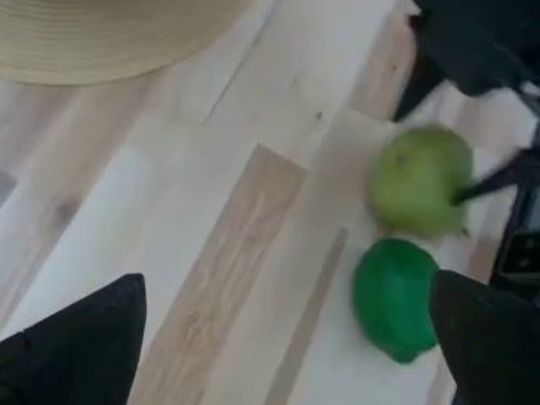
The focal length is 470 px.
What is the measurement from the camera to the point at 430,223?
0.351m

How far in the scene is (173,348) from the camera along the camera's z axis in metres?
0.313

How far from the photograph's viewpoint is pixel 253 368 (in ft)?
1.072

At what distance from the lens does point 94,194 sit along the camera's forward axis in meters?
0.320

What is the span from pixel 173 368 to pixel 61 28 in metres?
0.258

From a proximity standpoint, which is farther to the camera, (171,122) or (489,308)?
(171,122)

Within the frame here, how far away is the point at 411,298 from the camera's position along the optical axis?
1.049 ft

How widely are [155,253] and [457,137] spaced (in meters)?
0.233

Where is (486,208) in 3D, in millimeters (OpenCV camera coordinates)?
(191, 6, 422)

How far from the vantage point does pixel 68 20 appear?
33.9 centimetres

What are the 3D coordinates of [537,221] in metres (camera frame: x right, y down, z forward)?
(0.241, 0.018, 0.430)

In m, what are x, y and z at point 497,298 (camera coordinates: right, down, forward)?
(0.043, 0.018, 0.089)

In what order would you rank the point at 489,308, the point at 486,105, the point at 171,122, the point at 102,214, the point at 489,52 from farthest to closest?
the point at 486,105 → the point at 171,122 → the point at 102,214 → the point at 489,52 → the point at 489,308

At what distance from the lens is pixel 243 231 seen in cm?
34.7

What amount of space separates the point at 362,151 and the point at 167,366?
22.9 centimetres

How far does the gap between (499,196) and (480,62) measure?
9.23 inches

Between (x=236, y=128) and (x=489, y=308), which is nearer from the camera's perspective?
(x=489, y=308)

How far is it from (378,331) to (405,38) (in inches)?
10.66

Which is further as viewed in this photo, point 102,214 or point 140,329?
point 102,214

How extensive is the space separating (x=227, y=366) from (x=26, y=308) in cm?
13.9

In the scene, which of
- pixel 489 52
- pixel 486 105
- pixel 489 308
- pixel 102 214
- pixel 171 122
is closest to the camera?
pixel 489 308

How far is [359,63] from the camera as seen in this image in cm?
41.5

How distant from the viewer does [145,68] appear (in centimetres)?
35.0
